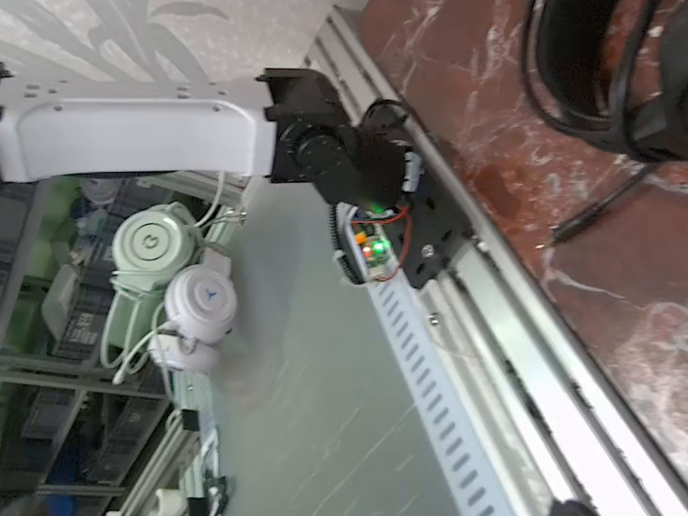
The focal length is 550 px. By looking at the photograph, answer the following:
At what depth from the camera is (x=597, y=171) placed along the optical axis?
35.9 centimetres

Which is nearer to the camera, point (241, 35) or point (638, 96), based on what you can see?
point (638, 96)

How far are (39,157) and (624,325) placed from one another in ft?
1.274

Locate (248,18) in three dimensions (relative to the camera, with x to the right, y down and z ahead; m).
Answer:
(-0.128, -0.297, 0.692)

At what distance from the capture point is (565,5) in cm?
35.5

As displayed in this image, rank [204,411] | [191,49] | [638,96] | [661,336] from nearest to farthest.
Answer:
[661,336], [638,96], [191,49], [204,411]

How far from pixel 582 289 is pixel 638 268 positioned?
0.113 feet

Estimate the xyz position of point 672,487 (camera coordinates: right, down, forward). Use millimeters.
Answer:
(159, 103, 297)

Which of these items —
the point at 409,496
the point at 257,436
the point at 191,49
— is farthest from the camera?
the point at 191,49

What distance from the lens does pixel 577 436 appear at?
339mm

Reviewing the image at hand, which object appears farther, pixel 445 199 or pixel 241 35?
pixel 241 35

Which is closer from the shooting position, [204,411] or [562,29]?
[562,29]

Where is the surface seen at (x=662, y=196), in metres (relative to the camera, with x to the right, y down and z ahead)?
(0.175, -0.034, 0.323)

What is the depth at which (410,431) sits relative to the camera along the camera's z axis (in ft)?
1.457

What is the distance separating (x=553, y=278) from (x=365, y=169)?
0.562ft

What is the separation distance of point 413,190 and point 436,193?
0.026 metres

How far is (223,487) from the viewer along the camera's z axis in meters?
0.669

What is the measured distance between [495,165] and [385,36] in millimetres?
239

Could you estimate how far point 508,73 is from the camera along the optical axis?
436mm

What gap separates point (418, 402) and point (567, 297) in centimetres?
14.2

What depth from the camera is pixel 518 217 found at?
401 millimetres

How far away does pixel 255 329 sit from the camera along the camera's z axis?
698 millimetres

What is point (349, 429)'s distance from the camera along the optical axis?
0.505 metres
